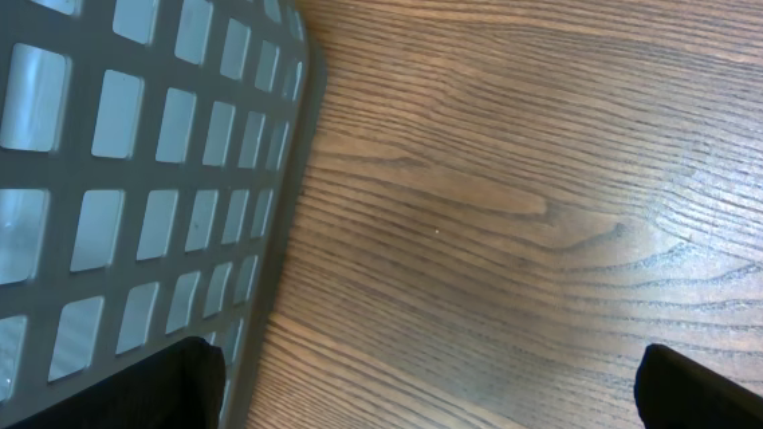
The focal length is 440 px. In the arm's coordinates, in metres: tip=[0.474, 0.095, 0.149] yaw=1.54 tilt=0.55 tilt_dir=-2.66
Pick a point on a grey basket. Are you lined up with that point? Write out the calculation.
Grey basket: pixel (160, 66)
Where the gripper would land: (503, 276)
Gap right in the picture ≈ -0.094 m
Gap up in the picture ≈ 0.080 m
Picture right, in the arm's axes = (cos(yaw), sin(yaw)) = (cos(1.54), sin(1.54)) = (0.031, 1.000)
Picture up, in the arm's axes = (-sin(yaw), cos(yaw)) = (-1.000, 0.031)
Move = gap right × picture right + gap up × picture up = -0.094 × (0.031, 1.000) + 0.080 × (-1.000, 0.031) = (-0.083, -0.092) m
Target = tip + move = (0.474, 0.095) + (-0.083, -0.092) = (0.391, 0.003) m
Distance to move = √((-0.083)² + (-0.092)²) = 0.124 m
Lined up (within 0.02 m)? 0.124 ≥ 0.02, so no
